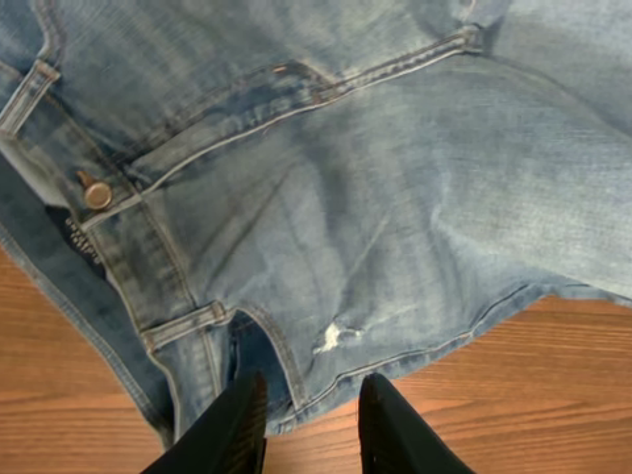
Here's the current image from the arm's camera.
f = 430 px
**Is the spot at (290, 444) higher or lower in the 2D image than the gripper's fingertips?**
lower

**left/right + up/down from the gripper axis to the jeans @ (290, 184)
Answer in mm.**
17 left; 21 down

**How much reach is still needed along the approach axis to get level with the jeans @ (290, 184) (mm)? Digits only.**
200

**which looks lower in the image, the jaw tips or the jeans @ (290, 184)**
the jaw tips

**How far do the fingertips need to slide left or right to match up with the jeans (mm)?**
17 left

